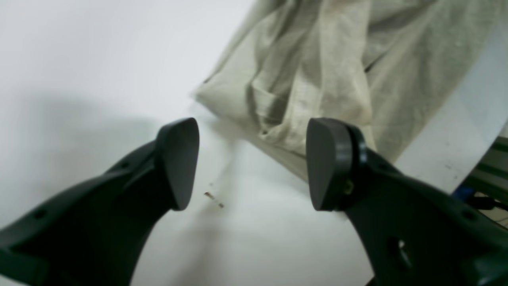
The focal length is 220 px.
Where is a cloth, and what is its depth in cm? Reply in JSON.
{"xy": [360, 62], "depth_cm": 17.7}
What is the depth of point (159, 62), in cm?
19.0
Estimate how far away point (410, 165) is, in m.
0.211
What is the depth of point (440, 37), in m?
0.187
